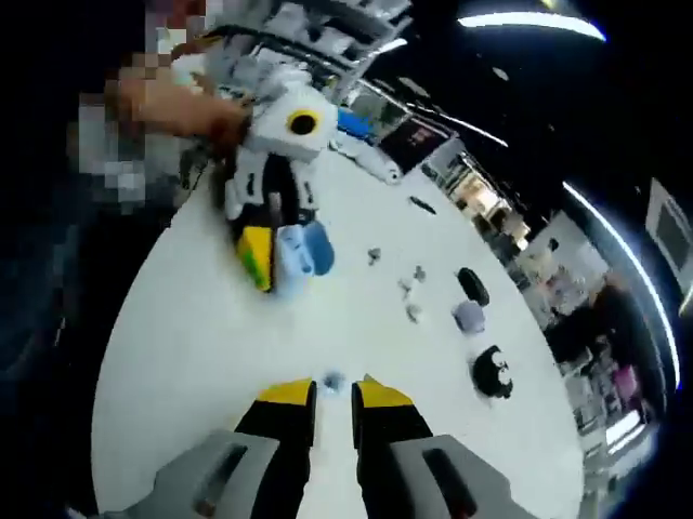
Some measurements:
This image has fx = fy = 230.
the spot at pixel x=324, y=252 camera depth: 166 mm.
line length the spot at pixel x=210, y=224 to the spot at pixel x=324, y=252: 105 mm.
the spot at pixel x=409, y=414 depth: 73 mm.
